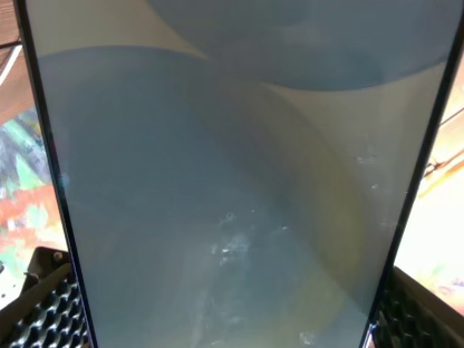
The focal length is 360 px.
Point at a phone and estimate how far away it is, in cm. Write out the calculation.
Position in the image: (242, 76)
Edges: (49, 156), (427, 156)
Size in pixels = 427 − 49 = 378 px
Actual size ≈ 7.8 cm
Distance from the camera = focal length × actual size / size in pixels = 360 × 7.8 / 378 = 7.4 cm
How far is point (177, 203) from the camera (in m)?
0.08
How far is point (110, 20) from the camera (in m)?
0.06
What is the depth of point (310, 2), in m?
0.06
